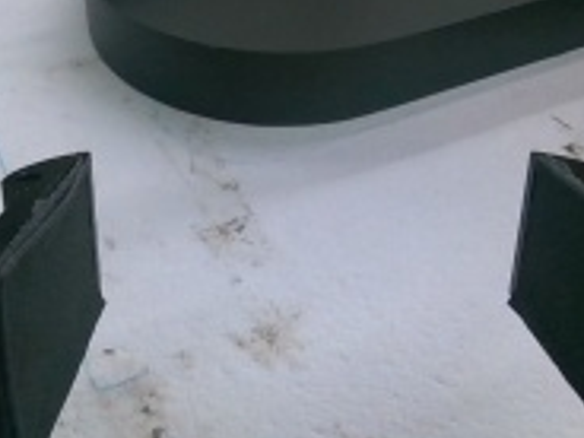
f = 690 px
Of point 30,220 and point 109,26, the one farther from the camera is point 109,26.
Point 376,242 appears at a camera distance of 20.3 centimetres.
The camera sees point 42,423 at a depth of 8.0 centimetres.
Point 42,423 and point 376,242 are 13.5 centimetres apart.
